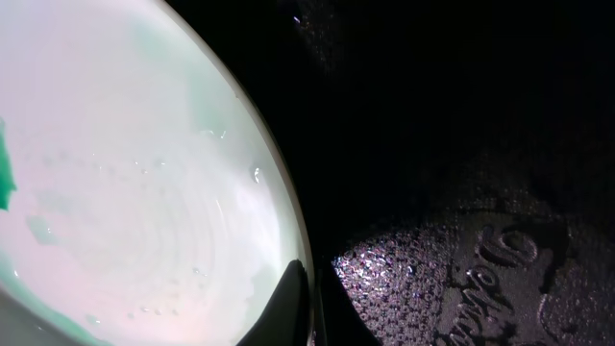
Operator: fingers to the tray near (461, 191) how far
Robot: 0.053 metres
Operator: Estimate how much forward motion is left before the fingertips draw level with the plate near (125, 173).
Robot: 0.028 metres
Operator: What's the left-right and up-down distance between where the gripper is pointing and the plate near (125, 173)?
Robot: left by 0.064 metres and up by 0.025 metres
